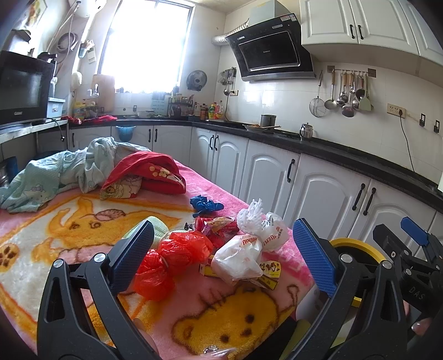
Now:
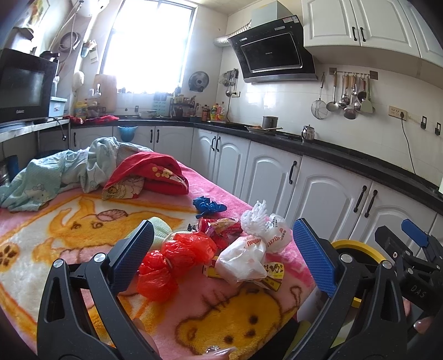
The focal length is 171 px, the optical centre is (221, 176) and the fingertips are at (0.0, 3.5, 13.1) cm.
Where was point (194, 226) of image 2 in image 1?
[191, 225]
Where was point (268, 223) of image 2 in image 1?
[265, 222]
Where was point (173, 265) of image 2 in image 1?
[169, 264]
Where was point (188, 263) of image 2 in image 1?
[184, 262]
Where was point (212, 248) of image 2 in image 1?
[208, 247]
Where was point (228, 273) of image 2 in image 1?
[224, 272]
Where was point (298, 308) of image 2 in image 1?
[295, 307]
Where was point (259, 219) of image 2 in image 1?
[254, 217]
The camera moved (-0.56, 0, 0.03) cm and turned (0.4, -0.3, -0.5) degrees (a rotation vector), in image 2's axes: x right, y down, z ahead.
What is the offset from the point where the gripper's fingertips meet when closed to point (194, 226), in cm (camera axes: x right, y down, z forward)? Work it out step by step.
Match in image 1: (191, 225)
Lens distortion: small
With the camera's turn undone = (191, 225) rotated by (-0.4, 0.3, 0.5) degrees = (191, 226)
Disparity in x = 191 - 194 = -3 px, too small to triangulate
Depth: about 34.7 cm
Right of the camera: about -5.7 cm
Down from the camera: about 10.6 cm
Offset = (right, down, depth) - fingertips = (-5.7, 10.6, 34.7) - (0.0, 3.5, 13.1) = (-5.7, 7.1, 21.6) cm
Would closing now pinch that exact spot? no
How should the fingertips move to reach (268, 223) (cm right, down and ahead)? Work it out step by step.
Match in image 1: (265, 222)
Lens distortion: small
With the camera's turn undone = (265, 222) rotated by (-0.4, 0.3, 0.5) degrees = (266, 224)
Disparity in x = 266 - 268 = -2 px, too small to triangulate
Depth: about 28.2 cm
Right of the camera: about 8.3 cm
Down from the camera: about 8.3 cm
Offset = (right, down, depth) - fingertips = (8.3, 8.3, 28.2) - (0.0, 3.5, 13.1) = (8.3, 4.8, 15.1) cm
Would closing now pinch that exact spot? no
